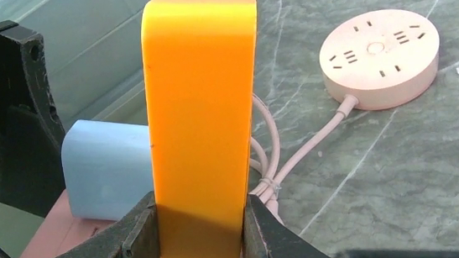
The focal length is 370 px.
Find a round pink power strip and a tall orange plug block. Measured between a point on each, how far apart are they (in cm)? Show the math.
Round pink power strip: at (379, 50), depth ≈ 32.5 cm
Tall orange plug block: at (199, 23), depth ≈ 9.3 cm
Offset across the image ≈ 16.0 cm
Depth offset = 32.5 - 9.3 = 23.2 cm
Distance = √(offset across the image² + depth offset²) = √(16.0² + 23.2²) = 28.2 cm
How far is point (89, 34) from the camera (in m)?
0.276
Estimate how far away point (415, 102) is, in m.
0.315
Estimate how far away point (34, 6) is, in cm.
25.2
